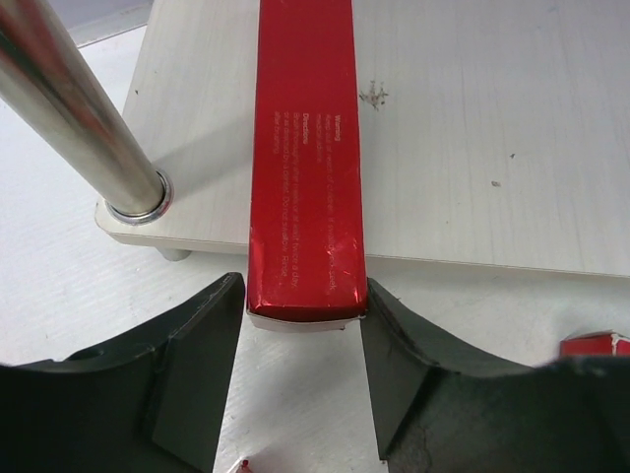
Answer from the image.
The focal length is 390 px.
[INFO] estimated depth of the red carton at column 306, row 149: 0.141 meters
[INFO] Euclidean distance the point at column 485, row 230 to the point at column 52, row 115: 0.179 meters
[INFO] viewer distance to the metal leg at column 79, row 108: 0.116 meters
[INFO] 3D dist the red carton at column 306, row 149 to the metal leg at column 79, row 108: 0.073 meters
